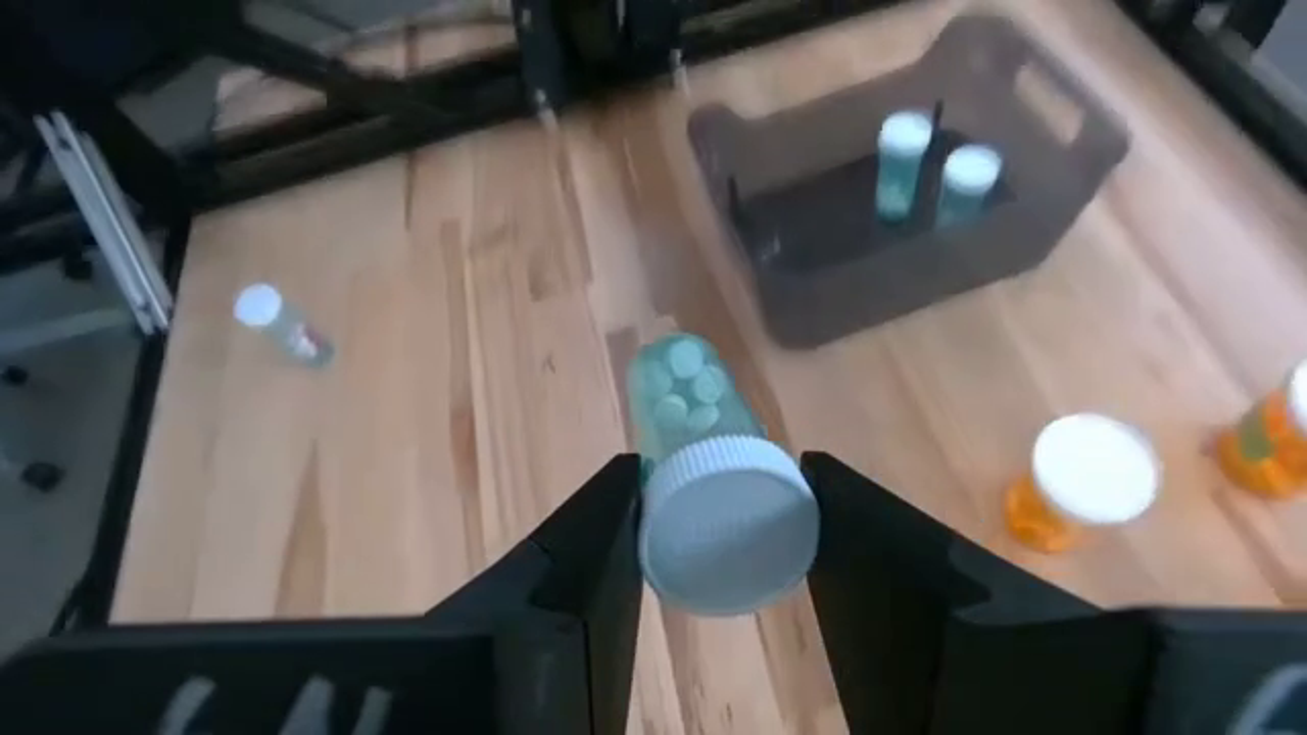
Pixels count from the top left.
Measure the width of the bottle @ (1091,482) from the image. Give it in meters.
About 0.041 meters

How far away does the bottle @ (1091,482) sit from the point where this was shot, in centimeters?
About 25.8 centimeters

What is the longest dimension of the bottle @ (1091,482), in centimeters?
About 7.1 centimeters

